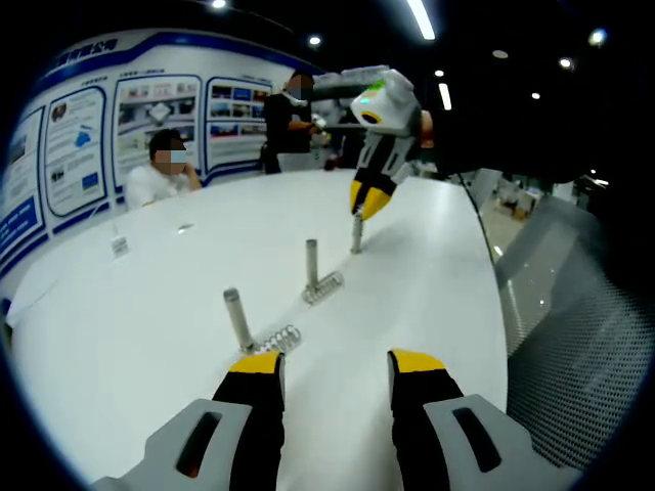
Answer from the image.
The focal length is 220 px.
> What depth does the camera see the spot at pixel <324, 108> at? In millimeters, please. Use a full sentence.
The distance between the lens and the spot at pixel <324, 108> is 2625 mm.
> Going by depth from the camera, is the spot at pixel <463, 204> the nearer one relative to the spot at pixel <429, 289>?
No
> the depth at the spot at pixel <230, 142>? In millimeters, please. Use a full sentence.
In this image, the depth of the spot at pixel <230, 142> is roughly 1986 mm.
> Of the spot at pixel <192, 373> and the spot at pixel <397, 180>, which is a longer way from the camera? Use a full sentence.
Between the spot at pixel <192, 373> and the spot at pixel <397, 180>, the greater distance from the camera belongs to the spot at pixel <397, 180>.
